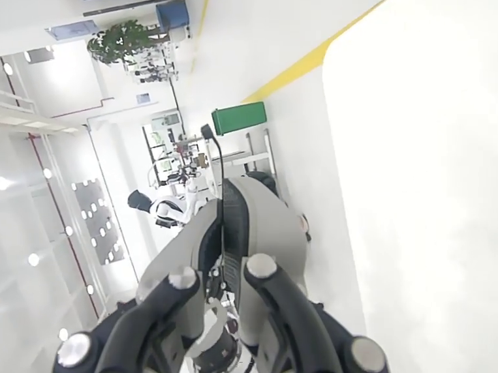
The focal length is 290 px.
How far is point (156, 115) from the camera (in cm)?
689.3
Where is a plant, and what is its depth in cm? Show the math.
Position in the image: (124, 40)
Edges: (93, 57), (151, 28)
Span in the image = √((151 - 93)² + (57 - 28)²) = 65 px
Actual span ≈ 121.1 cm
Distance from the camera = focal length × actual span / span in the image = 290 × 121.1 / 65 = 540.3 cm
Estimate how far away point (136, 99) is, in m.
6.774
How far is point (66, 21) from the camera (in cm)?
465.6
